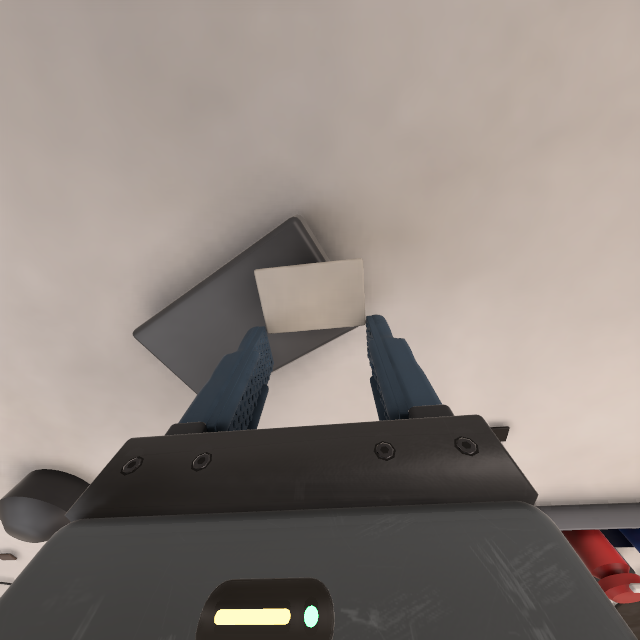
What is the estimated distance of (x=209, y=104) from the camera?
151 millimetres

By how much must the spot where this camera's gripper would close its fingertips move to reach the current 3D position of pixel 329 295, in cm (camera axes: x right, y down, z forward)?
(0.7, -2.7, -1.3)

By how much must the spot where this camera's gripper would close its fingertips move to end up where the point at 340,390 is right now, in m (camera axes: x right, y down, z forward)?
(0.022, 0.058, 0.095)

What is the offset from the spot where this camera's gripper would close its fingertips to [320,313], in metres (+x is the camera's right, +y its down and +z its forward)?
(0.002, -0.017, -0.009)

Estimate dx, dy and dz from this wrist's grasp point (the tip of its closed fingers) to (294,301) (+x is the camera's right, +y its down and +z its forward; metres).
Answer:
(-0.013, -0.023, -0.011)

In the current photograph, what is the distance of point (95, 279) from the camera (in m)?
0.203

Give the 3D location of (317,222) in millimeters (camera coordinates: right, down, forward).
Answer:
(-2, -71, 179)

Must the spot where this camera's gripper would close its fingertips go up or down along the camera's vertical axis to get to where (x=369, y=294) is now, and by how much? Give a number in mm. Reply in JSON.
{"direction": "up", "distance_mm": 34}

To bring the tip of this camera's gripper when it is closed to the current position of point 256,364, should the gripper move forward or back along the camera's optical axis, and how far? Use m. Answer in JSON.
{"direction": "back", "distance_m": 0.027}

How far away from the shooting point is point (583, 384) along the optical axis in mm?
237

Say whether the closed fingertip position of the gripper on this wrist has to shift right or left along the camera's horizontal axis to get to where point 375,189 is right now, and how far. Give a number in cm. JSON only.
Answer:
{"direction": "right", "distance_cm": 3.9}

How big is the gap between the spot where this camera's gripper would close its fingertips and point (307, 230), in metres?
0.071

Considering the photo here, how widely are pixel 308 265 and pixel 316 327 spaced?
0.037 m

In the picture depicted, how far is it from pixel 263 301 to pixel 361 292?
0.056 meters

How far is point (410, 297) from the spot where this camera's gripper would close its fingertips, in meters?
0.096

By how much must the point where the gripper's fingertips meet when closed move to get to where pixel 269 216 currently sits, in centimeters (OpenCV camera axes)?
(-3.5, -8.7, 2.5)

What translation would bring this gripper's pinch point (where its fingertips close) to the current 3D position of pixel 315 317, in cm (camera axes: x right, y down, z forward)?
(-0.1, -1.4, -0.8)

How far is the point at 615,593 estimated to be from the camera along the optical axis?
0.262 metres

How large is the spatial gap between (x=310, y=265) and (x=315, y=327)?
3.7cm

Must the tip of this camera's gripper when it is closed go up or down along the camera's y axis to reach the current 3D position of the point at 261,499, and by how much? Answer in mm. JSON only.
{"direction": "down", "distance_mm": 23}
